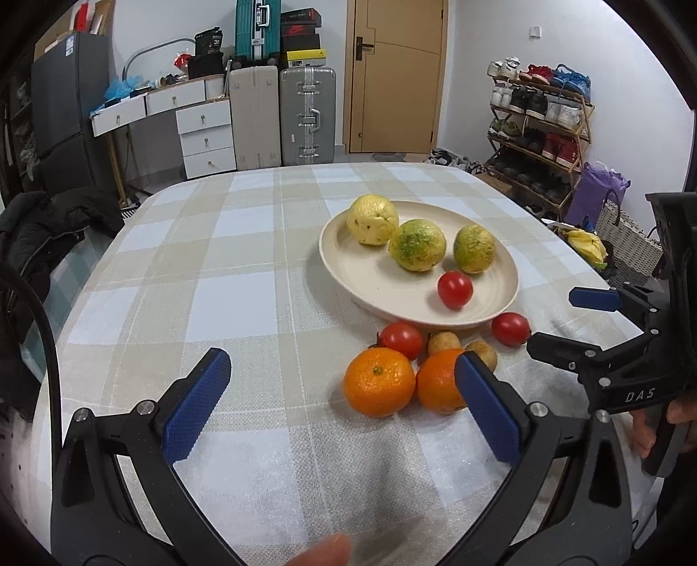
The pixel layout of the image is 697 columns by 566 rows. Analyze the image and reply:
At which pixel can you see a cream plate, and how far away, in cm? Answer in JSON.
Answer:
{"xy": [349, 266], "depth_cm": 25.3}

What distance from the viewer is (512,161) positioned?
4.547 feet

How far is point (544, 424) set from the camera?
52 mm

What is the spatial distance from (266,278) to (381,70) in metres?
2.297

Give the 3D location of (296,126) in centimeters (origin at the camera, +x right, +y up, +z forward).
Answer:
(-28.1, 90.8, 146.2)

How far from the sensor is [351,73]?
1717 mm

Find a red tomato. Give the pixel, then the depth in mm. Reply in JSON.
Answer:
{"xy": [454, 290], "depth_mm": 200}

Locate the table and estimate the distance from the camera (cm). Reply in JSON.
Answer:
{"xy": [218, 270], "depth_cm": 24.8}

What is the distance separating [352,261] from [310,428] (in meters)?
0.161

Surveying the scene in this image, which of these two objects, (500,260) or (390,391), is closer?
(390,391)

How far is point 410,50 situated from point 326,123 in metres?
1.203

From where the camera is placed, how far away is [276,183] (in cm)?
42.3

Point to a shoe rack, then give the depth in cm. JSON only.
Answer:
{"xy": [540, 126], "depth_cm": 109.9}

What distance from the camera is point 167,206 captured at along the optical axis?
0.369 metres

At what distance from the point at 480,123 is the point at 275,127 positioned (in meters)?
1.616

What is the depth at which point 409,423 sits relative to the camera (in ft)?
0.466

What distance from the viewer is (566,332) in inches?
7.53

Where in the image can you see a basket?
(627,244)

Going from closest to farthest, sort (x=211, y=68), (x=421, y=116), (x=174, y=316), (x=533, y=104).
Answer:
(x=174, y=316)
(x=533, y=104)
(x=211, y=68)
(x=421, y=116)

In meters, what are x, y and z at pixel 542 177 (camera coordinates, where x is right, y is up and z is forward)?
(1.208, 0.574, 1.206)

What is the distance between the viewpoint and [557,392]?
0.145 metres

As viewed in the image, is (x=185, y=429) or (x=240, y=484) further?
(x=240, y=484)
